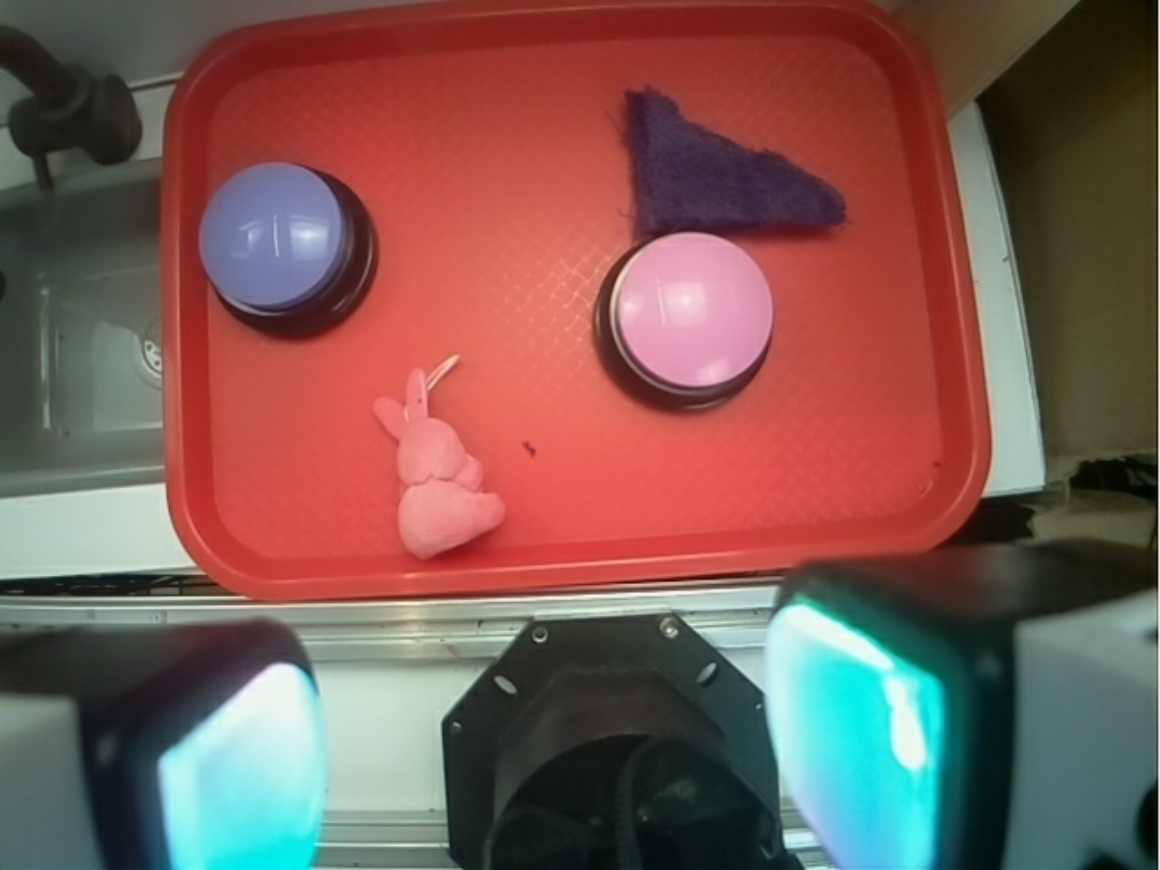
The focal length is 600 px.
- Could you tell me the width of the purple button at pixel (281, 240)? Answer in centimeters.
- 8.3 centimeters, roughly.
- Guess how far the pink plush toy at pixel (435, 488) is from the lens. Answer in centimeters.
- The pink plush toy at pixel (435, 488) sits about 29.4 centimeters away.
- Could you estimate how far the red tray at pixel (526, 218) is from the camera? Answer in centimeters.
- About 33.2 centimeters from the camera.
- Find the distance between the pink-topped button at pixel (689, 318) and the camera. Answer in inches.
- The depth is 11.7 inches.
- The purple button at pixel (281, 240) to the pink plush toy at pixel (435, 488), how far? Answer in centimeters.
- My estimate is 15.1 centimeters.
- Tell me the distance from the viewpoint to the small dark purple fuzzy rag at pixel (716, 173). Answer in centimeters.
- It's 32.4 centimeters away.
